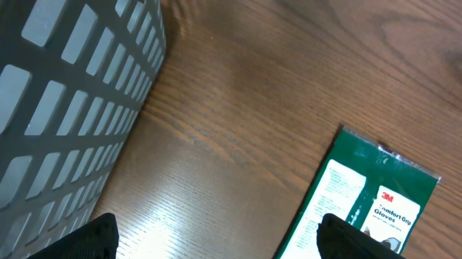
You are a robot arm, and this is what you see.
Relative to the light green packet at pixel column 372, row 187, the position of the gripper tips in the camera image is lower.
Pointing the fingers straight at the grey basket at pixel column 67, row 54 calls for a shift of 2.6 inches left and 2.3 inches up.
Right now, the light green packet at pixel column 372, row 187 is 11.6 inches from the gripper tips.
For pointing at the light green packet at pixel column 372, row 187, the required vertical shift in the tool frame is down.
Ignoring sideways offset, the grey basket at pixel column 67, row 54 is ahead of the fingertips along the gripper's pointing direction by 1.7 inches.
